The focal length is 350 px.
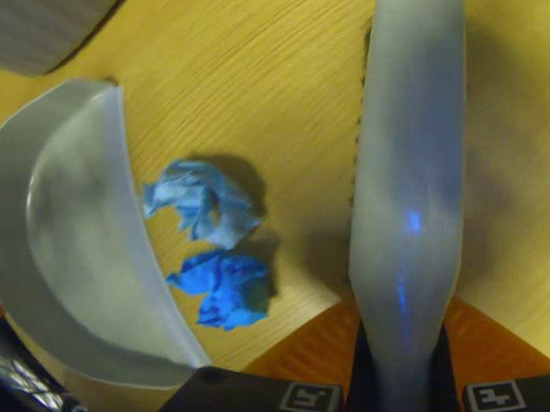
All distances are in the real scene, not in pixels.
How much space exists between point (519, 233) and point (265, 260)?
113 millimetres

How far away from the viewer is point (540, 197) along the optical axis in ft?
0.355

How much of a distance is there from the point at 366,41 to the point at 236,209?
0.104m

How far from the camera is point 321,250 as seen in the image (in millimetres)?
146

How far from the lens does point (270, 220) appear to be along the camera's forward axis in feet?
0.502

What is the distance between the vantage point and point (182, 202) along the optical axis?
0.162 meters

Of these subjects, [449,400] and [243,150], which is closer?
[449,400]

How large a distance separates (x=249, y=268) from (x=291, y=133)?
0.072m

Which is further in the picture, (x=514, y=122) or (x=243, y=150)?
(x=243, y=150)

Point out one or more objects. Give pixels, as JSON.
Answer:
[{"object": "broom", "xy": [406, 163]}]

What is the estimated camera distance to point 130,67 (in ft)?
0.606

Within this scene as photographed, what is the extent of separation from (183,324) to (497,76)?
0.716 feet

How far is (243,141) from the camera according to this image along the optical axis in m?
0.155

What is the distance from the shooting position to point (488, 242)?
0.118 m

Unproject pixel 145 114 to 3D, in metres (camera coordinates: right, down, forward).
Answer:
(-0.077, -0.053, 0.178)

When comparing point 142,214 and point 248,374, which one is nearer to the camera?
point 248,374

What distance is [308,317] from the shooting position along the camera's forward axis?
15.2 centimetres

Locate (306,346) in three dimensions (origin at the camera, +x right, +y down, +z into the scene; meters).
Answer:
(0.006, 0.052, 0.103)
